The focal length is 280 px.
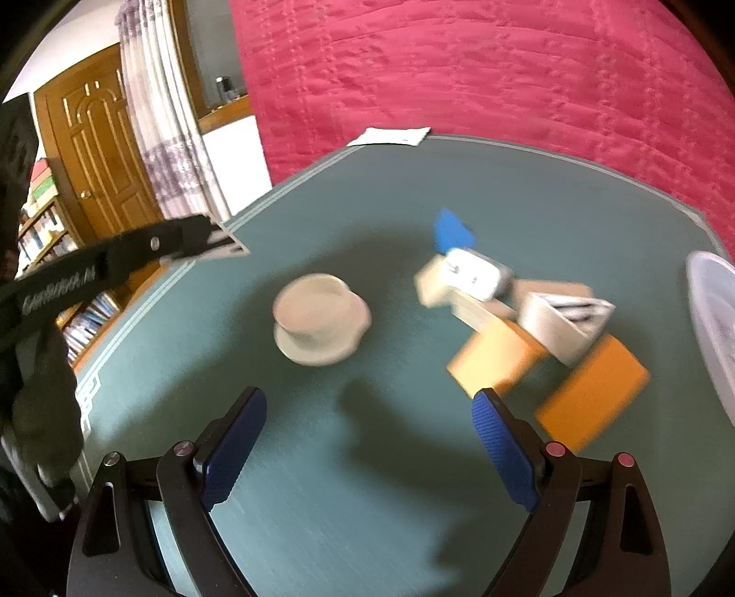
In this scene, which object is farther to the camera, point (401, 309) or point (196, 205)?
point (196, 205)

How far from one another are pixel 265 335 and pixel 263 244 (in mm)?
132

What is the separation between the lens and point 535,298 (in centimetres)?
13.9

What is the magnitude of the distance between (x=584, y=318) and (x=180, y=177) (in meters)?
2.169

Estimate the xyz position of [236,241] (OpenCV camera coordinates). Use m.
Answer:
(-0.079, -0.042, 0.153)

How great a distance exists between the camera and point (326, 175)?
400 mm

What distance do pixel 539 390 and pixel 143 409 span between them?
0.271 metres

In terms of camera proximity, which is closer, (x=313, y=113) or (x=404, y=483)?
(x=404, y=483)

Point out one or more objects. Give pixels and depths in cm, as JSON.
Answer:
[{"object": "cream bowl", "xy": [320, 317], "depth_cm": 16.3}]

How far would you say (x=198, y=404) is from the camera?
0.518 ft

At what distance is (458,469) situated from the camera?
0.114 metres

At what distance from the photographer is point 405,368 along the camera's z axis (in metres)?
0.158

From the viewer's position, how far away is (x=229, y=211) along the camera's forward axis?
1740 millimetres

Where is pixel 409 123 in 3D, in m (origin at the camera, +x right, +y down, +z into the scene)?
(0.089, -0.407, 0.511)

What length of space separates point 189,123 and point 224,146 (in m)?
0.362

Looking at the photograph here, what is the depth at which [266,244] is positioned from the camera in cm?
28.2

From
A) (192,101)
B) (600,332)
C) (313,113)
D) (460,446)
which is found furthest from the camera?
(192,101)

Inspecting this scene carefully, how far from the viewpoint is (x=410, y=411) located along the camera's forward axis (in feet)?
0.456
